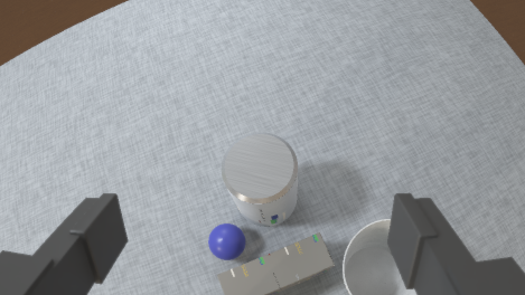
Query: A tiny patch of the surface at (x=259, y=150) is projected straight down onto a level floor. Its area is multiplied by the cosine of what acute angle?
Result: 0°
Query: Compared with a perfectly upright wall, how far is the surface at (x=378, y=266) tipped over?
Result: 90°
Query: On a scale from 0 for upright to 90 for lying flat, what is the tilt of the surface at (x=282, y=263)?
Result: 90°
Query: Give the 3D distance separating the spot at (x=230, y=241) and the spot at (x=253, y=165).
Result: 4 in
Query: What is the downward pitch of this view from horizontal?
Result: 65°
